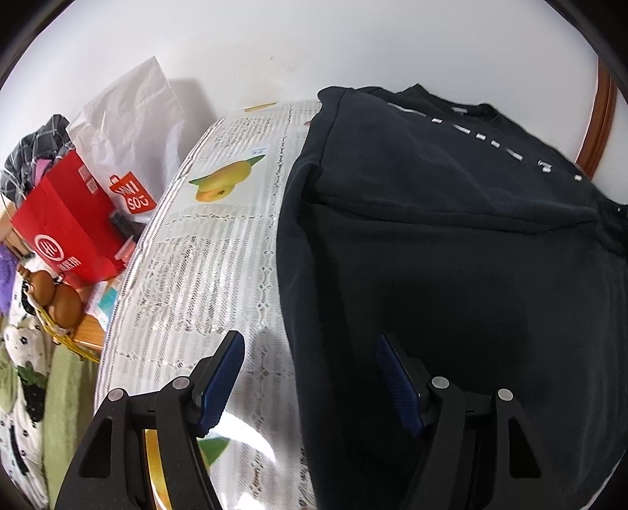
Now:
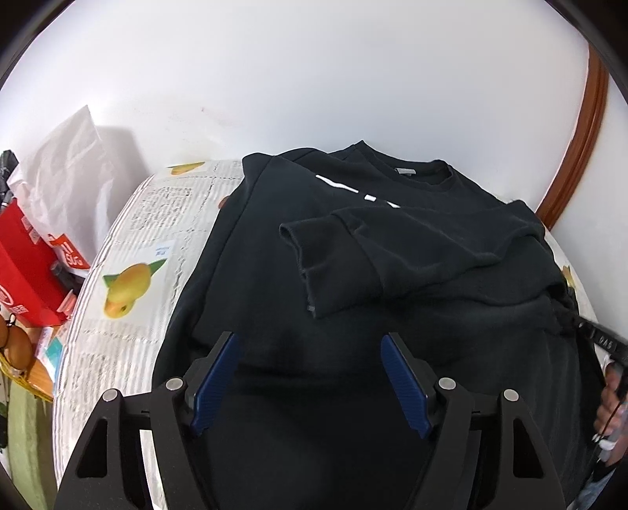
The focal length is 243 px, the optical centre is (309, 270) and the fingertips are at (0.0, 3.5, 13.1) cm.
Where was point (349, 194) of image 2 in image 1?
[418, 117]
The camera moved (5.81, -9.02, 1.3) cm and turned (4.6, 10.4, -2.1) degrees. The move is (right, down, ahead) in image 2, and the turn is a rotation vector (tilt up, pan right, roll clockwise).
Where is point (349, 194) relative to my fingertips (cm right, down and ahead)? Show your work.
Match in image 1: (418, 117)
Lens distortion: too large to triangulate
Depth ≈ 27.9 cm
Right of the camera ≈ 4.7 cm
Down from the camera ≈ -9.2 cm
From the fingertips = (right, down, depth) − fingertips = (4.7, -9.2, 27.9) − (0.0, 3.5, 13.1) = (4.7, -12.7, 14.8) cm
Between the fingers? no
